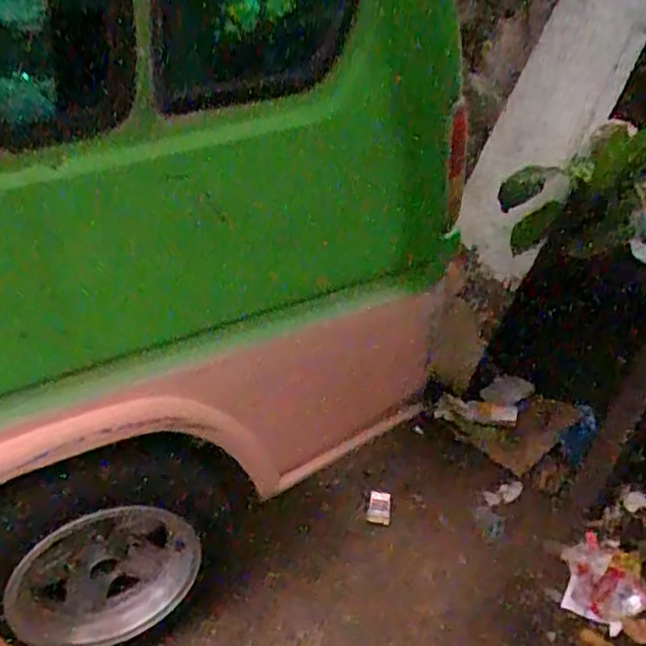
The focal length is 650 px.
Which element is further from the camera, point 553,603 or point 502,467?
point 502,467

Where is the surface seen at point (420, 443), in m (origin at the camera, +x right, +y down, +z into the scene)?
(0.294, 0.365, 1.980)

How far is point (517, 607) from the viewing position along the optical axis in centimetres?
144.0

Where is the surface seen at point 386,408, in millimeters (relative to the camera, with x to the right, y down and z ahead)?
(135, 184, 1398)

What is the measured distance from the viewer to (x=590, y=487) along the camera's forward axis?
164.3cm

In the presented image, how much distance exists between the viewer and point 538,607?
1422mm

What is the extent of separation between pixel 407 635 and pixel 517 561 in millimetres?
330

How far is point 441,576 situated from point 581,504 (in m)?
0.433

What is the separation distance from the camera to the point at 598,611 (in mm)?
1373

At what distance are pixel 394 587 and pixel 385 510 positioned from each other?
0.201m

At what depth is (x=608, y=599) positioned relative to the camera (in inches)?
54.28

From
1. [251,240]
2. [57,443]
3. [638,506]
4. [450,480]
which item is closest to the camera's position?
[251,240]

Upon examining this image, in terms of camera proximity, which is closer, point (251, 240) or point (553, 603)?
point (251, 240)

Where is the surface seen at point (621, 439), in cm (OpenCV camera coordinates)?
(72.2, 28.3, 158.5)

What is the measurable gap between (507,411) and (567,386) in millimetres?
194

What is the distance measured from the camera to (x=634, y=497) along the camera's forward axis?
1561 millimetres

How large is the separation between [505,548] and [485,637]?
0.242 m

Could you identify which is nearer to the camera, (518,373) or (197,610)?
(197,610)

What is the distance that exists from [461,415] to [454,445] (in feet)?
0.297

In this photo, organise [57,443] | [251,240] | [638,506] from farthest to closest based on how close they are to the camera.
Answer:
1. [638,506]
2. [57,443]
3. [251,240]

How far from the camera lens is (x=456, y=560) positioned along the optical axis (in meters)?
1.528

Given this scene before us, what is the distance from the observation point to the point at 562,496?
169.1 centimetres

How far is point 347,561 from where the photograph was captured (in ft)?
5.321
